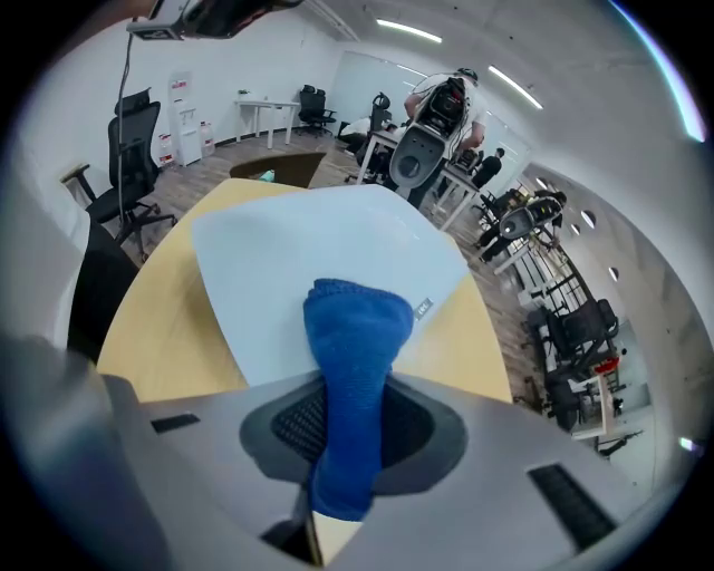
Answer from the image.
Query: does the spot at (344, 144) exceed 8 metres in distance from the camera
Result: No.
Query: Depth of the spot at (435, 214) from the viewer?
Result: That's 250.3 centimetres.
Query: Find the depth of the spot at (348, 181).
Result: Its depth is about 210.5 centimetres.
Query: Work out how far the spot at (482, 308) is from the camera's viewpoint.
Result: About 30.7 centimetres from the camera.
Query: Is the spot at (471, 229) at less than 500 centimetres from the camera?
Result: Yes.
